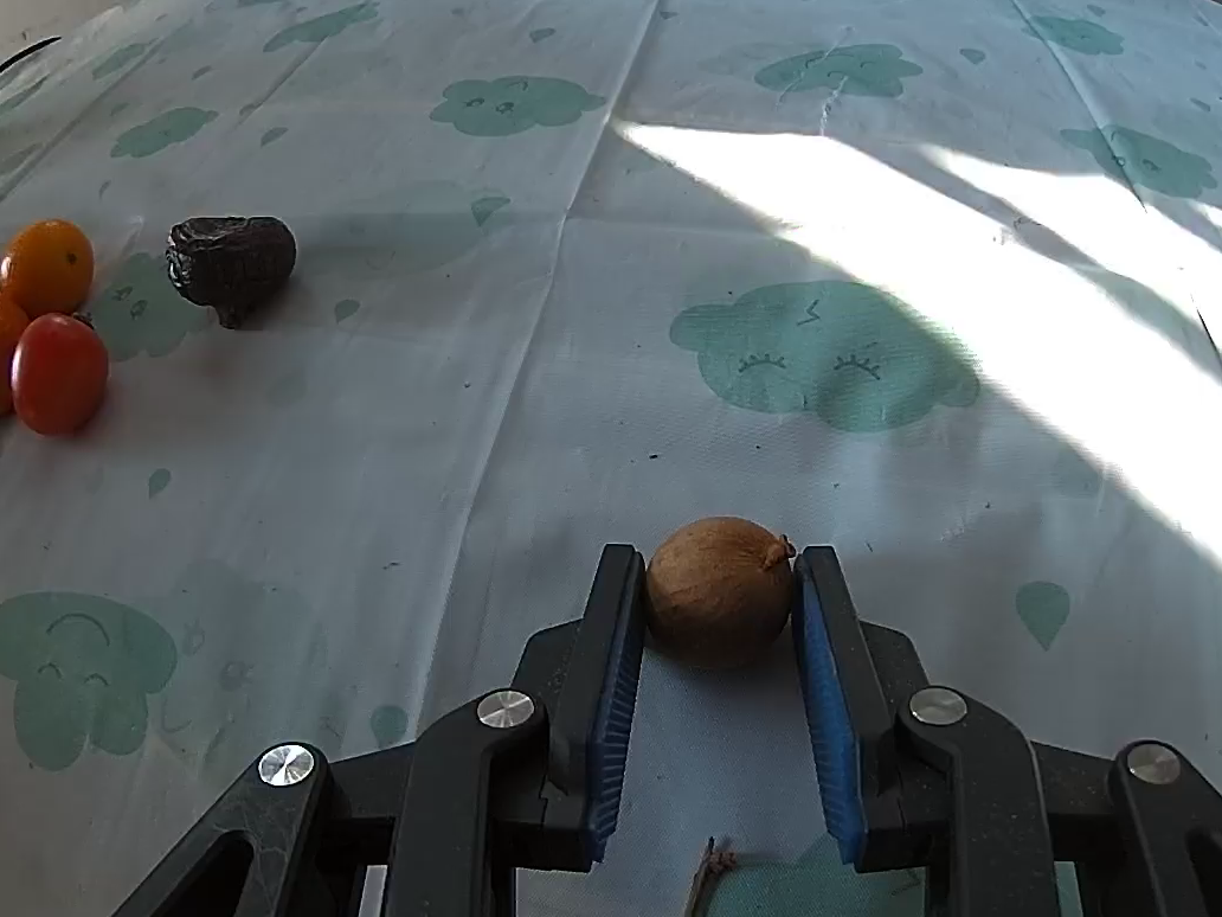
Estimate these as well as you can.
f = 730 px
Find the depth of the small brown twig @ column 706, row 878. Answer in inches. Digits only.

3.8

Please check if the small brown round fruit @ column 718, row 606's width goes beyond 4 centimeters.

No

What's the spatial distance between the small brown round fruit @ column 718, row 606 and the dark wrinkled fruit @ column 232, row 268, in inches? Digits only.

5.9

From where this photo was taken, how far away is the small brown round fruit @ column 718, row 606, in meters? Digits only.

0.107

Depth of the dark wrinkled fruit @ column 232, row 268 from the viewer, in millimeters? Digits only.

158

